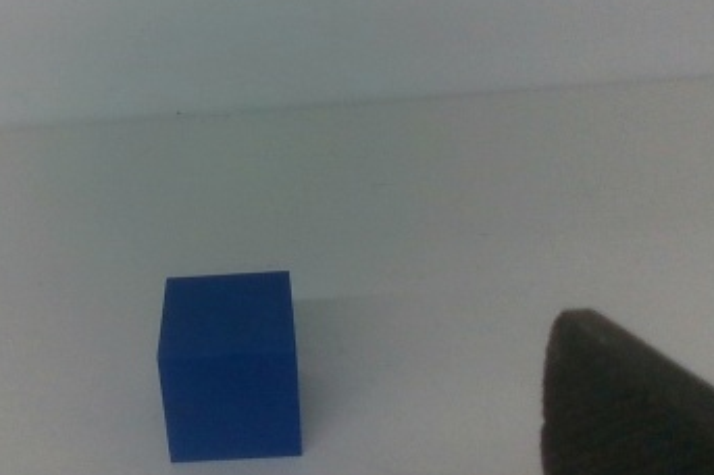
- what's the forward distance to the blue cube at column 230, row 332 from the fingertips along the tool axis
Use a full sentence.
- In the gripper's forward direction, the gap from the tips to the blue cube at column 230, row 332 measures 199 mm.
